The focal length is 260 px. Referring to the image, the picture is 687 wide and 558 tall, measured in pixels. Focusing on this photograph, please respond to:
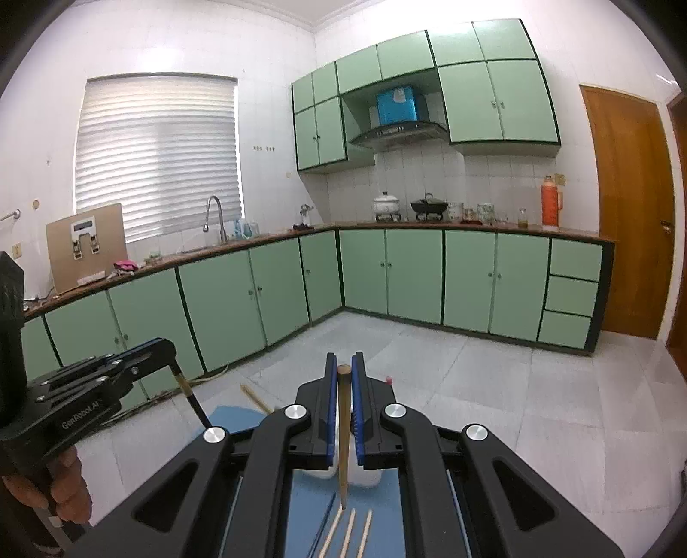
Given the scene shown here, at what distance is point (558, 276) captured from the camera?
1212 millimetres

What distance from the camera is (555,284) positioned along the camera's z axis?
48.73 inches

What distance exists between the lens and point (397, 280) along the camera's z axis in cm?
201.2

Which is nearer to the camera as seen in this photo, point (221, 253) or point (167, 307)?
point (167, 307)

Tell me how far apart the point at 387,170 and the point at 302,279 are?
1.35 m

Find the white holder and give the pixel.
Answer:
[363,473]

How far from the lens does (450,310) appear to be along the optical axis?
5.855 feet

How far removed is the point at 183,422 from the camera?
3.560 ft

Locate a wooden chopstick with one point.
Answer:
(343, 433)

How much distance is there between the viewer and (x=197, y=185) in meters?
1.73

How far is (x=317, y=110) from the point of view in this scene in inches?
81.55

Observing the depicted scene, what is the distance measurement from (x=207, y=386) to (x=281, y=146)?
2223 millimetres

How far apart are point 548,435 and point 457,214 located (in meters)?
1.47

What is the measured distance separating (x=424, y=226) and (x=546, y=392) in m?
1.32

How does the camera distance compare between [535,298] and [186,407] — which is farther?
[535,298]

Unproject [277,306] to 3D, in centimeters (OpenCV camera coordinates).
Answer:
(-46.7, 9.6, 183.6)

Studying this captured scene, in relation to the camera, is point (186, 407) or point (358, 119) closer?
point (186, 407)

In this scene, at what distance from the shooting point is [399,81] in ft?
5.20

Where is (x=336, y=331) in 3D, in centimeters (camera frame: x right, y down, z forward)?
(-5.6, 30.4, 207.5)
